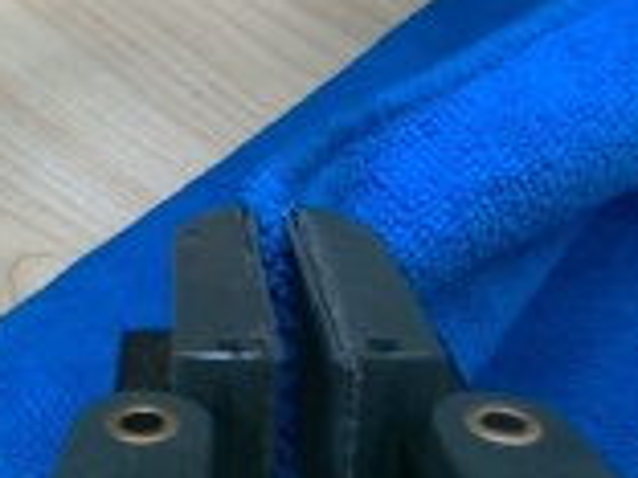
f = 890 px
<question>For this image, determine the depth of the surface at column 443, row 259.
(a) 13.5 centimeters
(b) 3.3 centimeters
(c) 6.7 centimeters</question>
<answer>(a) 13.5 centimeters</answer>
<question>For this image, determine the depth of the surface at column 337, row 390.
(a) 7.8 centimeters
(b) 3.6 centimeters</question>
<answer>(a) 7.8 centimeters</answer>
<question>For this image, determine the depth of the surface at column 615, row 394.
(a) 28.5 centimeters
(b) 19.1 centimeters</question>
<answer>(b) 19.1 centimeters</answer>
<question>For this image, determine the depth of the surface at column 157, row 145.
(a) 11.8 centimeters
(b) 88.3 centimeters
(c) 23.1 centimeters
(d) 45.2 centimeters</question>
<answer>(c) 23.1 centimeters</answer>
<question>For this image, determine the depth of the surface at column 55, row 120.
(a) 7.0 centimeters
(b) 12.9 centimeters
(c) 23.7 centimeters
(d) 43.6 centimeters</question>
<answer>(c) 23.7 centimeters</answer>
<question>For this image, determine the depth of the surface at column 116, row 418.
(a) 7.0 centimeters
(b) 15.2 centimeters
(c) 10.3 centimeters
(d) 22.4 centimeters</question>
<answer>(a) 7.0 centimeters</answer>
